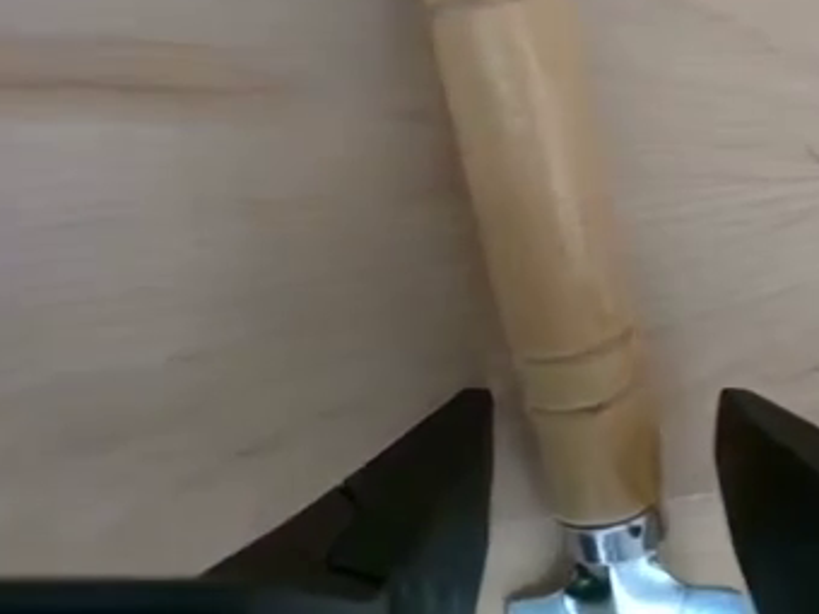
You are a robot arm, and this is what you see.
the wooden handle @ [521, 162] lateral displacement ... Left: 1.1 cm.
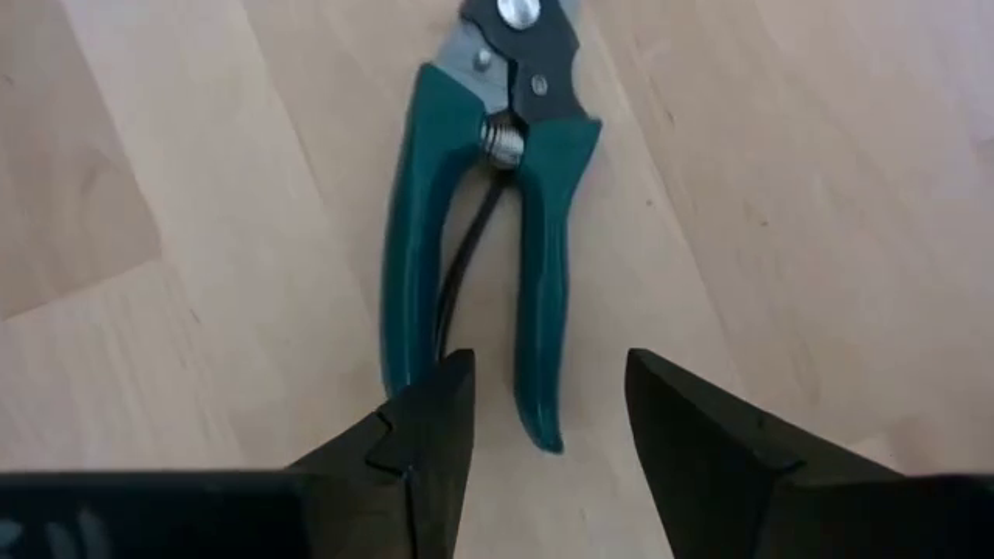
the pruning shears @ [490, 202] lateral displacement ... Left: 1.4 cm.
